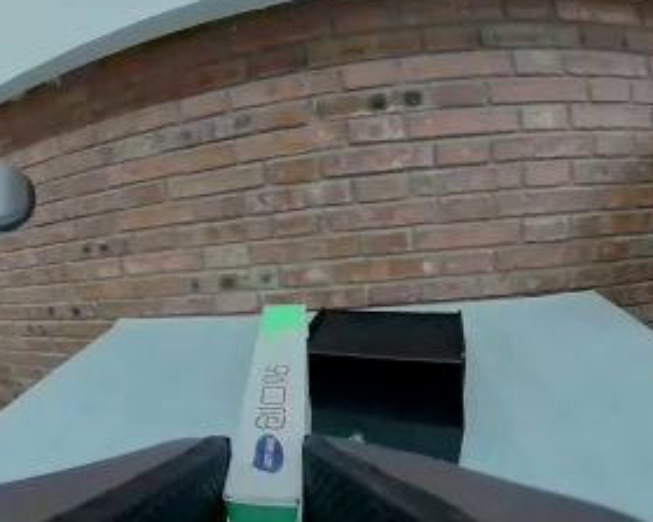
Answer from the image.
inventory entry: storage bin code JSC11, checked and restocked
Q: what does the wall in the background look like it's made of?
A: reddish-brown bricks
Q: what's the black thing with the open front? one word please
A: box
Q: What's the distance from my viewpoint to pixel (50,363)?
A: It's roughly 0.938 meters from the lens.
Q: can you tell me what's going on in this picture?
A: a gripper is around a slim white and green box with chinese writing, next to an open black box on a pale surface, with bricks behind.
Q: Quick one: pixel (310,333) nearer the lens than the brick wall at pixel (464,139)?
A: yes
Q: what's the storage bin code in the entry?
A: the storage bin code is JSC11.
